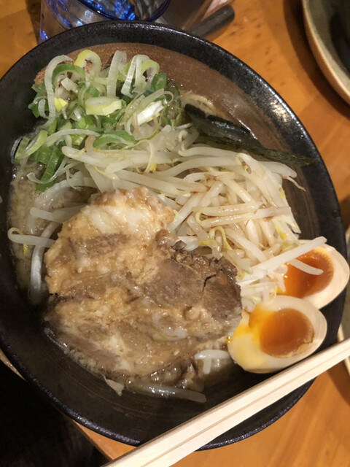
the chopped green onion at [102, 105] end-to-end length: 1.8cm.
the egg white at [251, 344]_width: 3.8cm.
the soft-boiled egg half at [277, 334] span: 5.8cm.
